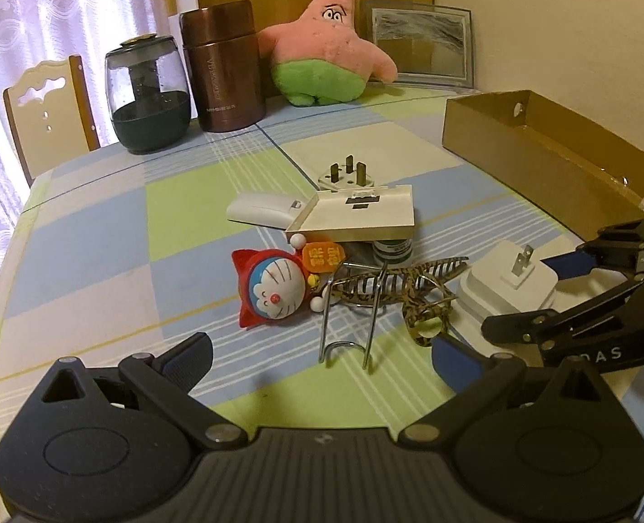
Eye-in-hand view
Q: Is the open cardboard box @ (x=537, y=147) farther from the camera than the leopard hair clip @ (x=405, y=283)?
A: Yes.
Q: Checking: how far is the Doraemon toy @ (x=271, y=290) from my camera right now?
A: Approximately 19.8 cm.
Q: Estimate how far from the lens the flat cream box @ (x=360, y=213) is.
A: Approximately 25.8 cm.
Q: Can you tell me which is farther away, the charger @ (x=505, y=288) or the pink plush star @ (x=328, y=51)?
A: The pink plush star.
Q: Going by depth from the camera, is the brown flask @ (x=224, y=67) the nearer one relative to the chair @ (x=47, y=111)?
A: Yes.
